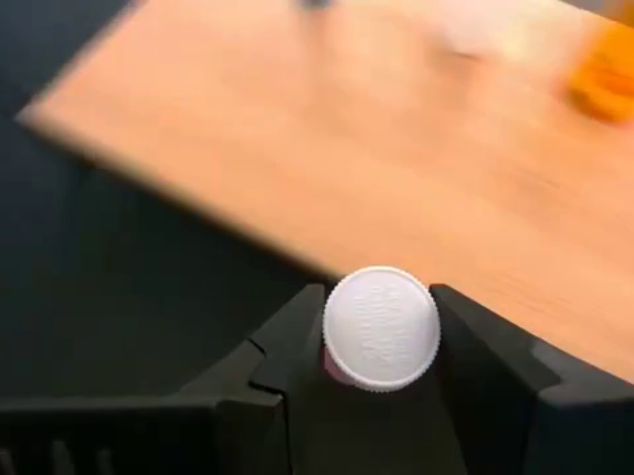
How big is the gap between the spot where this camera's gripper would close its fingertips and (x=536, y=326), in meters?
0.09

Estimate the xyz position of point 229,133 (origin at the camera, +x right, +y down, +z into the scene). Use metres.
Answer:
(-0.041, -0.049, 0.205)

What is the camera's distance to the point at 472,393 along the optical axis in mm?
78

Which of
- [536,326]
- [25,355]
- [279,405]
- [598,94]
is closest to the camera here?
[279,405]

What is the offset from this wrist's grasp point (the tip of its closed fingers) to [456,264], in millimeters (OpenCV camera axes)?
(40, -7, 68)

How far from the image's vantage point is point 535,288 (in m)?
0.17

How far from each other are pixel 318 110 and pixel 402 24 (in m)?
0.07

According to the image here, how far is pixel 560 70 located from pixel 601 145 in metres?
0.05

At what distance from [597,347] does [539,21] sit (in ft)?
0.56

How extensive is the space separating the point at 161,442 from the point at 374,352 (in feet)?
0.20

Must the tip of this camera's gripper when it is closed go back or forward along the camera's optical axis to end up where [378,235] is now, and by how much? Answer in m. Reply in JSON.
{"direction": "forward", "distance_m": 0.074}

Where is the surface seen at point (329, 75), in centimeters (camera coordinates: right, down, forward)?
(0.7, -8.1, 21.5)

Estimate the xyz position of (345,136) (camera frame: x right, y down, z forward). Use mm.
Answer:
(14, -47, 201)

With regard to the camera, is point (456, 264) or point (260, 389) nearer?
point (260, 389)

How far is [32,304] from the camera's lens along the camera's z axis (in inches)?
8.89

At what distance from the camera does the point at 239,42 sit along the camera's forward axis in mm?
226

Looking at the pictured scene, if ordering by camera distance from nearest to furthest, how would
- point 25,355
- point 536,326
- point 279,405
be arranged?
point 279,405, point 536,326, point 25,355

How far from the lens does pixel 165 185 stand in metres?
0.20

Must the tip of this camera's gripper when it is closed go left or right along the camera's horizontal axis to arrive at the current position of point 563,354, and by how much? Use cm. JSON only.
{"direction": "right", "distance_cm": 2.2}

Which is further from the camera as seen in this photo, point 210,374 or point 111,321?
point 111,321

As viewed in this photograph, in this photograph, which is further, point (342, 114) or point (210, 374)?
point (342, 114)

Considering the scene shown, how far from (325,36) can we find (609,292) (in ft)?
0.59

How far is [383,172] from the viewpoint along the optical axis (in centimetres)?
19.3

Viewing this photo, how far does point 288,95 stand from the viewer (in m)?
0.21

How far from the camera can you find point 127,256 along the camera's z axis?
232 millimetres

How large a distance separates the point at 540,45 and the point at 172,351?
24.3cm

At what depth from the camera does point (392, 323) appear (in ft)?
0.30
